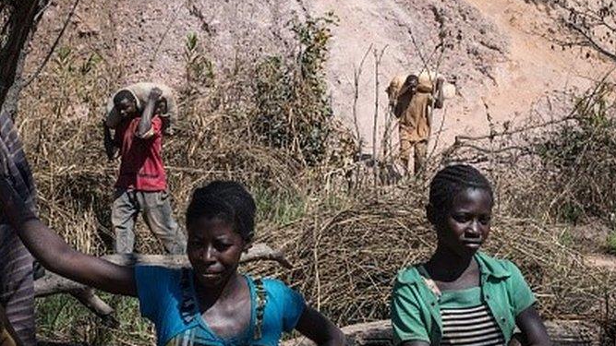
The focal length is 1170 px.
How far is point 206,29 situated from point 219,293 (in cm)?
1325

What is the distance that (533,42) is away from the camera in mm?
17322

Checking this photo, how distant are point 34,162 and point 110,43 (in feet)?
23.1

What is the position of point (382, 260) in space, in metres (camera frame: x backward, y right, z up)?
(-6.36, 0.41, -0.48)

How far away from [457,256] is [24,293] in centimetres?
133

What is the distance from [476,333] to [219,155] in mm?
6951

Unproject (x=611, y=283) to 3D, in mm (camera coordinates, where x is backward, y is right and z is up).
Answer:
(-6422, 1666, -608)

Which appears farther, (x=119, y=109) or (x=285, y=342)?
(x=119, y=109)

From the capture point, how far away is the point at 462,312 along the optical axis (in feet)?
9.29

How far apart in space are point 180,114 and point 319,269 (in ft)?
13.5

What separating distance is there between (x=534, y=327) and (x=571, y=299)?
3.34m

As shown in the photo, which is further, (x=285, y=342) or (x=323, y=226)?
(x=323, y=226)

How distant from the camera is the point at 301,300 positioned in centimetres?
278

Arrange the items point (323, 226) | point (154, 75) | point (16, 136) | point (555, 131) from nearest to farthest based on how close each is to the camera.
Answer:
point (16, 136) → point (323, 226) → point (555, 131) → point (154, 75)

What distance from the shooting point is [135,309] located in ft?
19.5

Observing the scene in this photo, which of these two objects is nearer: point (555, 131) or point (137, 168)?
point (137, 168)

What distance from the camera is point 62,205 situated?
8.18 metres

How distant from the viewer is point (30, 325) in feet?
11.4

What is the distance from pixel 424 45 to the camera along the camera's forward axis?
16.7m

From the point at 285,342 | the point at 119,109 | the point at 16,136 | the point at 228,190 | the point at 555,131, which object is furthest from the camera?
the point at 555,131

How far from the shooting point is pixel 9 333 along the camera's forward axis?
2.94m

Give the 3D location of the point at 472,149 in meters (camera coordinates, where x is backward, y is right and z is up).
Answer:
(-9.72, 1.37, 0.20)

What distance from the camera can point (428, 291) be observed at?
2.82m
